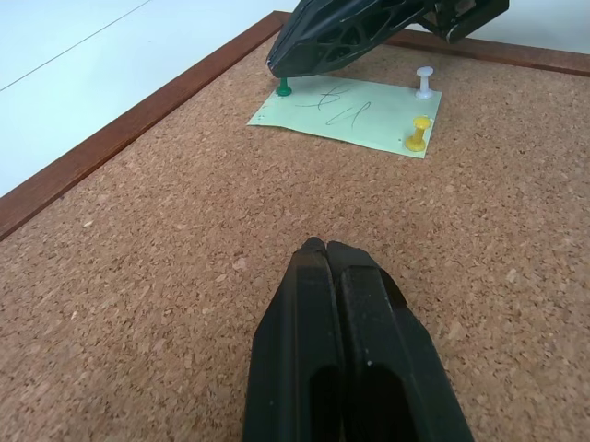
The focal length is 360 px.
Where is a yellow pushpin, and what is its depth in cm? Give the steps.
Location: (415, 143)
Opposite edges: (414, 151), (421, 116)
Size in pixels = sqrt((421 - 414)**2 + (151 - 116)**2) = 36 px
Actual size ~ 1.3 cm
Distance = focal length * actual size / size in pixels = 360 * 1.3 / 36 = 13.0 cm
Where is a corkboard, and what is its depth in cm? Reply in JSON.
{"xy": [140, 283], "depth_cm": 10.6}
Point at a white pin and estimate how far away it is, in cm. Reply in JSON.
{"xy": [425, 92], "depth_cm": 15.9}
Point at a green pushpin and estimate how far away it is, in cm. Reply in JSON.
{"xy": [283, 89], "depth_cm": 16.7}
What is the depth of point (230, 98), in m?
0.171
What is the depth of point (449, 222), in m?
0.113
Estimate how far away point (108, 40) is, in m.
0.251
